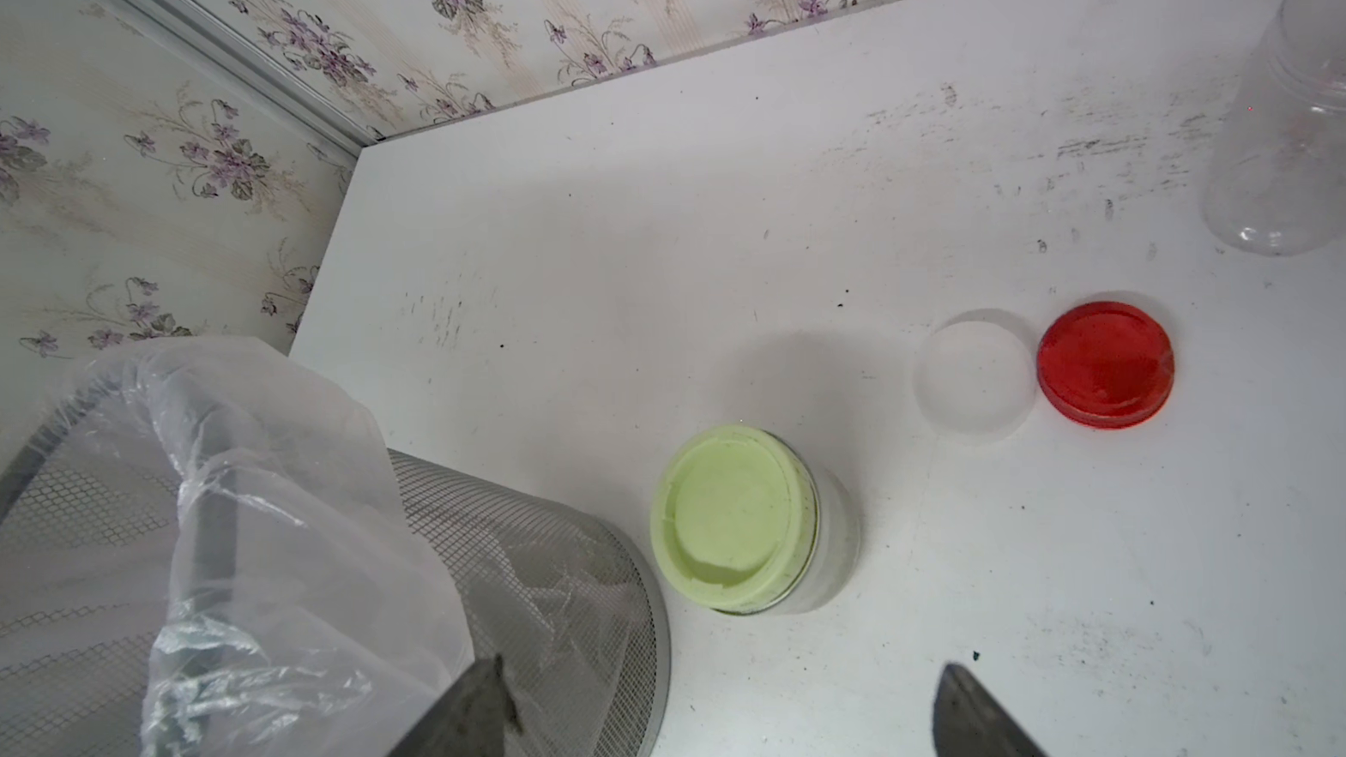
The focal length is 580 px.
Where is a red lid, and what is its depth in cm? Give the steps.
Position in the image: (1105, 347)
Opposite edges: (1105, 302), (1105, 429)
Span in pixels = 429 − 302 = 127 px
Physical span ≈ 6.5 cm
Depth = focal length × physical span ÷ span in pixels = 580 × 6.5 ÷ 127 = 29.7 cm
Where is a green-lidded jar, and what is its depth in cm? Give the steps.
Position in the image: (756, 533)
Opposite edges: (703, 604), (801, 457)
Span in pixels = √((801 − 703)² + (604 − 457)²) = 177 px
Physical span ≈ 7.6 cm
Depth = focal length × physical span ÷ span in pixels = 580 × 7.6 ÷ 177 = 24.9 cm
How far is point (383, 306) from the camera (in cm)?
64.6
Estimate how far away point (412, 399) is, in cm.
57.1
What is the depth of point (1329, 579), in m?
0.251
